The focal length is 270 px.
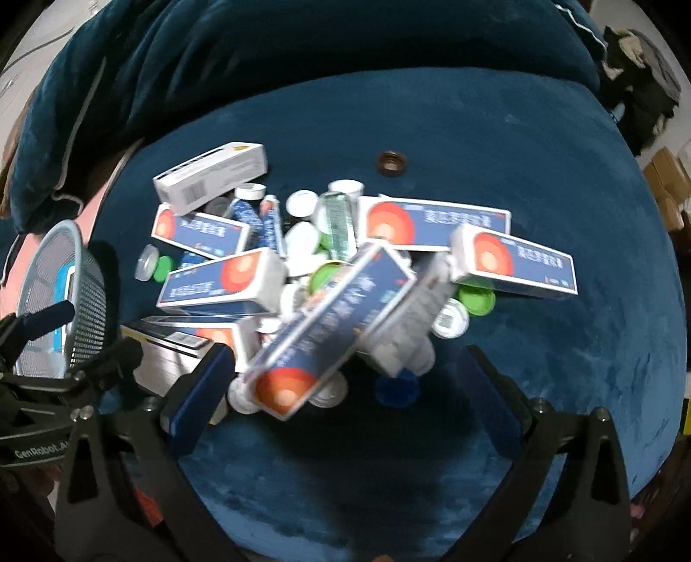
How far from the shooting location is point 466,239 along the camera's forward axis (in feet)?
0.527

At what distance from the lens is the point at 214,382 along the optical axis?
0.091 m

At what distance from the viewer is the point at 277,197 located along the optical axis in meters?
0.265

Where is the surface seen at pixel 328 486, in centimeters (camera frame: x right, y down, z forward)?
(-1.2, 16.4, 16.5)

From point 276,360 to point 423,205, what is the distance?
0.479ft

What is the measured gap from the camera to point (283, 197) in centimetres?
26.4

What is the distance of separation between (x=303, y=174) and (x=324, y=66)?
189 mm

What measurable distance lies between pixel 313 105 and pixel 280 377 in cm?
36.0

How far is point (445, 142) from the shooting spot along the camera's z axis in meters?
0.280

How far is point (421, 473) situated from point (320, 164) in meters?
0.318

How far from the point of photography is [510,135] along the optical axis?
0.926ft

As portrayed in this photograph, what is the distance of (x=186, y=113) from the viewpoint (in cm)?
32.8

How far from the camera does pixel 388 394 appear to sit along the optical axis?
6.78 inches

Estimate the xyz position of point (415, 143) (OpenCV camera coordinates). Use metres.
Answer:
(0.087, -0.165, 0.281)

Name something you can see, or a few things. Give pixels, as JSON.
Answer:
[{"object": "light blue mesh basket", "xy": [39, 267]}, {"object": "brown ring", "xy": [391, 161]}]

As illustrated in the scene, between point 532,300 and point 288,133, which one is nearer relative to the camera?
point 532,300

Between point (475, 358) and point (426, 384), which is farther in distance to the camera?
point (426, 384)
